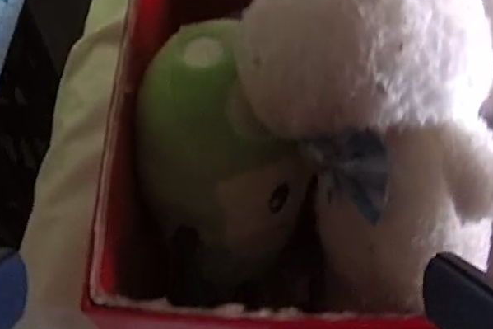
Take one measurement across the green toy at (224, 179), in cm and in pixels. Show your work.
Real span: about 9.8 cm
Endpoints: (161, 47), (267, 270)
Span in pixels = sqrt((267 - 161)^2 + (270 - 47)^2) = 247 px
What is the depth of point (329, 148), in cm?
17.8
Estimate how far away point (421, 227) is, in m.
0.160
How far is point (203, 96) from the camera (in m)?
0.208
